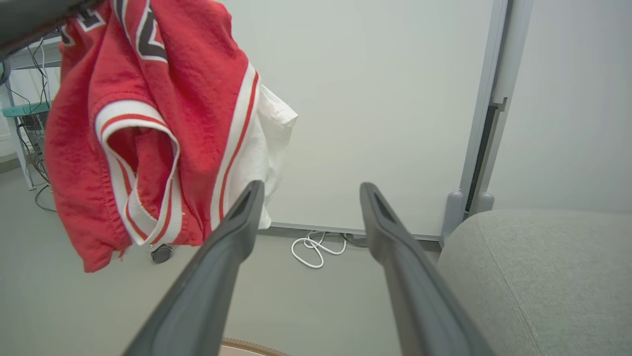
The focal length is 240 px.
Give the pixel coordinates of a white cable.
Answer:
[308, 247]

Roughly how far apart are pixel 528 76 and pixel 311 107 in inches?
20.89

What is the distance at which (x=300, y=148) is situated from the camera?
2.447ft

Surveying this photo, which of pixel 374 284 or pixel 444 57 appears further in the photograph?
pixel 374 284

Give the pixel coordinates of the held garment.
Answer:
[148,123]

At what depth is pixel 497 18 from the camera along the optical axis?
51.1cm

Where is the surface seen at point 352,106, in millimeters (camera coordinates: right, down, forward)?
(103, -192, 660)

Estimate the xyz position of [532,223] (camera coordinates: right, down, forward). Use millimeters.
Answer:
(342, 74, 368)

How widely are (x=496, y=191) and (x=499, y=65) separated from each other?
0.337m

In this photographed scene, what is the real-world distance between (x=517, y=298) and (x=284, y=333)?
0.512m

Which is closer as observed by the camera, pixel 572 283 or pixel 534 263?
pixel 572 283

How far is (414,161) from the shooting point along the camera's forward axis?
687mm

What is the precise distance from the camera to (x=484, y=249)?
36.0cm

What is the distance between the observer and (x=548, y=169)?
0.615 meters

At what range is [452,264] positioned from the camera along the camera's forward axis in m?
0.414

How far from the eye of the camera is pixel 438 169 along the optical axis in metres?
0.684

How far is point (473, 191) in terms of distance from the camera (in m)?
0.693

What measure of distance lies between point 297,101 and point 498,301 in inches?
23.98

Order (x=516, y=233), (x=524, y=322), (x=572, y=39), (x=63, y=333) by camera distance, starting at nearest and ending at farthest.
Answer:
(x=524, y=322), (x=516, y=233), (x=572, y=39), (x=63, y=333)
